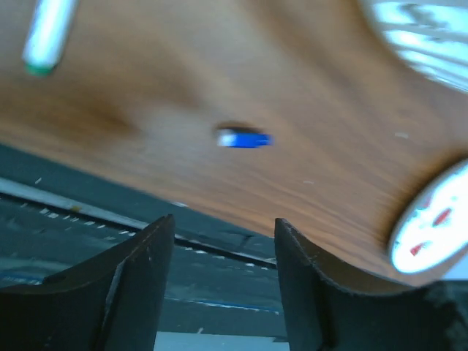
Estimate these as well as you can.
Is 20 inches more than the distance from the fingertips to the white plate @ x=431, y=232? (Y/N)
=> Y
